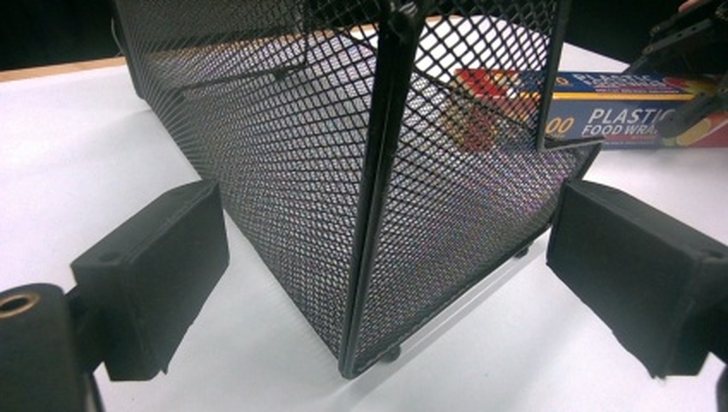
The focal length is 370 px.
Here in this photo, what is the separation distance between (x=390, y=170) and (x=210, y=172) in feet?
0.588

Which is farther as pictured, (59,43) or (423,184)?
(59,43)

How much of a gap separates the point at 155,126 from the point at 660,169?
45.4 centimetres

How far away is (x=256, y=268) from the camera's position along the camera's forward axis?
20.8 cm

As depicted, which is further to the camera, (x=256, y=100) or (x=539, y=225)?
(x=539, y=225)

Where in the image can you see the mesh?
[478,182]

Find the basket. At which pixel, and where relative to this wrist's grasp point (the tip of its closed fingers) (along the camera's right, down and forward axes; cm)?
(378, 172), offset (-0.7, -0.9, -2.8)

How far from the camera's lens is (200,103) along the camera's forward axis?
19.1cm

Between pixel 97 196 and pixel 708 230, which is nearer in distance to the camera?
pixel 97 196

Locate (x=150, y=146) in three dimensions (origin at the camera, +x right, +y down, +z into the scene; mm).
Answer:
(-164, -46, 284)

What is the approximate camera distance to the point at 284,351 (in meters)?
0.173

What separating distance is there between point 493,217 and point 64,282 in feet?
0.696

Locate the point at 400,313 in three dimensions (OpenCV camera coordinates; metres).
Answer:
(0.015, 0.044, 0.152)

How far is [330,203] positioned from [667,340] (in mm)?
82

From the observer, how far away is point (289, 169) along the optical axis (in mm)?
126

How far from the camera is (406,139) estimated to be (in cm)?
8.3

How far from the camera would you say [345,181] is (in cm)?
9.9

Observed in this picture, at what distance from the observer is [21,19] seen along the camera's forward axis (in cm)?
155.3

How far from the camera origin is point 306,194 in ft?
0.403
